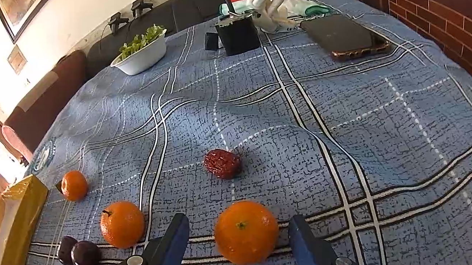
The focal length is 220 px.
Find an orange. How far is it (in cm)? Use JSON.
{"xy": [246, 233], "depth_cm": 10.6}
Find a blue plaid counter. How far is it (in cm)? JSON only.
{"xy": [403, 136], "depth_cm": 12.2}
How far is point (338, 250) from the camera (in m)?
0.102
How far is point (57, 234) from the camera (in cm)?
19.6
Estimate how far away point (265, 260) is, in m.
0.117
